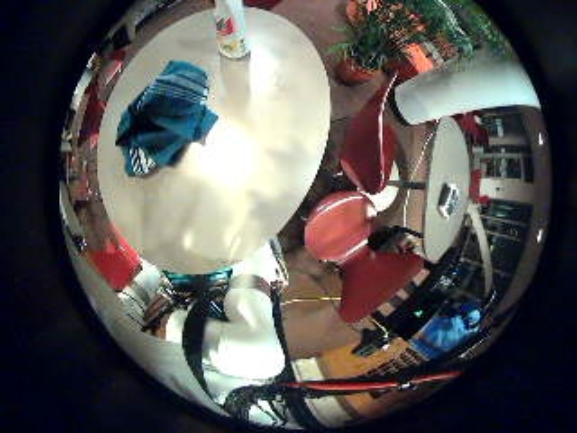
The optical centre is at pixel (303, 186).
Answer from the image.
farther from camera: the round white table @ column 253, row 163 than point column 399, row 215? No
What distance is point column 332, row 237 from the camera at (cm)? About 72.2 cm
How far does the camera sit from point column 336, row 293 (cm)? About 123.7 cm
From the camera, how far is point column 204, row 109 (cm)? About 24.2 cm
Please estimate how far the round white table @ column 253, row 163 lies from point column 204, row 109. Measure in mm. About 177 mm
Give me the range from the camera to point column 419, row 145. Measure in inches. About 61.2 in
